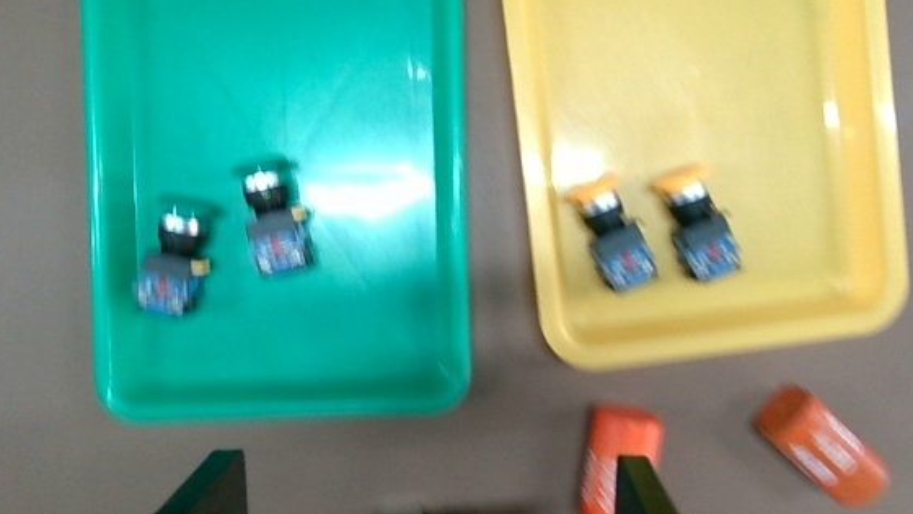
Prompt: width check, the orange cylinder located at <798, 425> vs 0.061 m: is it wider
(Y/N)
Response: N

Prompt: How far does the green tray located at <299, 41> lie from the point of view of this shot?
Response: 0.444 m

